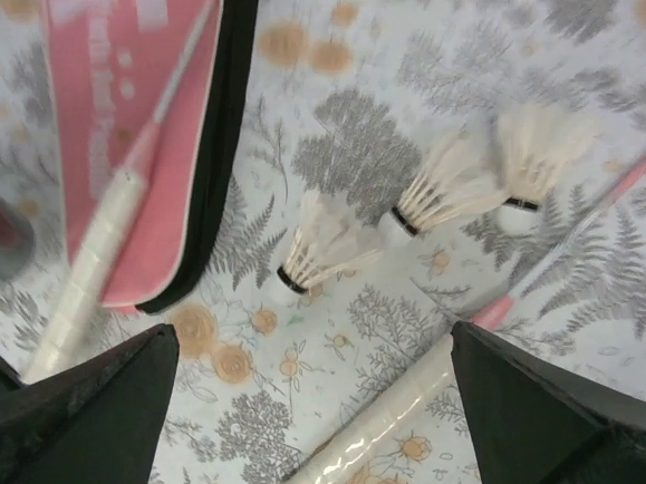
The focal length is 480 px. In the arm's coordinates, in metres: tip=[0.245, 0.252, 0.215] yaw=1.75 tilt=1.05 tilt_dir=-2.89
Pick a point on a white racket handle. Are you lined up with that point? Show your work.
White racket handle: at (329, 468)
Going straight down, the gripper lands at: (351, 344)
Offset right in the picture ≈ -0.015 m
Offset up in the picture ≈ -0.082 m
Picture right, in the arm's axes = (cos(yaw), sin(yaw)) = (cos(1.75), sin(1.75)) = (-0.178, 0.984)
Picture up, in the arm's axes = (-sin(yaw), cos(yaw)) = (-0.984, -0.178)
Move = offset right · picture right + offset up · picture up = -0.015 · (-0.178, 0.984) + (-0.082) · (-0.984, -0.178) = (0.083, 0.000) m
Target = tip + move = (0.245, 0.252) + (0.083, 0.000) = (0.328, 0.252) m
Length of the move = √(0.083² + 0.000²) = 0.083 m
Lined up (within 0.02 m)? 0.083 ≥ 0.02, so no
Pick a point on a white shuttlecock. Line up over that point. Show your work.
White shuttlecock: at (546, 134)
Going straight down, the gripper lands at: (351, 344)
Offset right in the picture ≈ 0.127 m
Offset up in the picture ≈ 0.129 m
Picture right, in the arm's axes = (cos(yaw), sin(yaw)) = (cos(1.75), sin(1.75)) = (-0.178, 0.984)
Picture up, in the arm's axes = (-sin(yaw), cos(yaw)) = (-0.984, -0.178)
Move = offset right · picture right + offset up · picture up = 0.127 · (-0.178, 0.984) + 0.129 · (-0.984, -0.178) = (-0.150, 0.102) m
Target = tip + move = (0.245, 0.252) + (-0.150, 0.102) = (0.095, 0.354) m
Length of the move = √((-0.150)² + 0.102²) = 0.181 m
Already lined up (within 0.02 m)? 0.181 ≥ 0.02, so no
